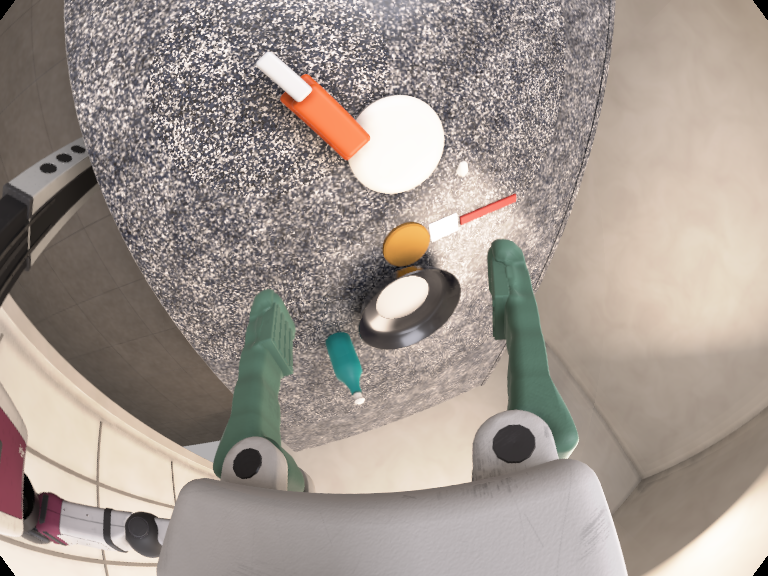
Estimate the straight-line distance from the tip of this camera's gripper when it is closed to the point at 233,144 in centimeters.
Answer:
41.6

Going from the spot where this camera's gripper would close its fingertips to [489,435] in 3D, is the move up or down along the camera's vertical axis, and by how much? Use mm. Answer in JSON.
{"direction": "down", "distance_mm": 31}

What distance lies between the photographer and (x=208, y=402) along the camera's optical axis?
2.228 m

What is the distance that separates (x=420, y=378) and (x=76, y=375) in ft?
4.632

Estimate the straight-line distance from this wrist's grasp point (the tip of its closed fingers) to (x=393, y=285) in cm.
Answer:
59.7

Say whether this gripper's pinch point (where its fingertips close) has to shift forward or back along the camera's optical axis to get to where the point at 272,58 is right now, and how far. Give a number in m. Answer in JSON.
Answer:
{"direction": "forward", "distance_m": 0.127}

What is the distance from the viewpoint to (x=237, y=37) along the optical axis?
259 millimetres

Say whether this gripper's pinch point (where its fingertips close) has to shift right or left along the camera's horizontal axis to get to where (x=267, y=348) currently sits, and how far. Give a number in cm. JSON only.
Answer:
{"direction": "left", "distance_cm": 4.7}

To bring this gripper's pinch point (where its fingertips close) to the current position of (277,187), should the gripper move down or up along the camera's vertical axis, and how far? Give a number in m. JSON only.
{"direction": "up", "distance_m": 0.180}

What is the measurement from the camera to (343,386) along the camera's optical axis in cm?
101.1

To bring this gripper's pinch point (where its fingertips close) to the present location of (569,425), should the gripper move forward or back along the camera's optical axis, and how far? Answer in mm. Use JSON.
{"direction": "back", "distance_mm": 87}

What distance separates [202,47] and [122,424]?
1.287 meters

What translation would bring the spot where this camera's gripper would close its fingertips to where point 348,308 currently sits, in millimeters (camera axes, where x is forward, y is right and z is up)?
(601, -93, -53)

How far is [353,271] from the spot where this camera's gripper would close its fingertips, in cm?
52.9

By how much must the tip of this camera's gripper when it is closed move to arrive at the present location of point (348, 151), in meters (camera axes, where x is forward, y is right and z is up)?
(0.258, -0.054, 0.209)

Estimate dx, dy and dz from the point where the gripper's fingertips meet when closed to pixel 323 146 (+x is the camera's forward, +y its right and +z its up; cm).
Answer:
(30.5, -10.5, 24.6)

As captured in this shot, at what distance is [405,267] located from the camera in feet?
2.344

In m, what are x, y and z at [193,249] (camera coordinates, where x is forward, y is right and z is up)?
(0.460, -0.372, 0.075)

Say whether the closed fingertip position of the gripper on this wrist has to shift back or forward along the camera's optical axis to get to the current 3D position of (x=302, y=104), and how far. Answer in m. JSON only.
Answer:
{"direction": "forward", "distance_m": 0.193}

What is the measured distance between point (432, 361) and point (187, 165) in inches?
42.39
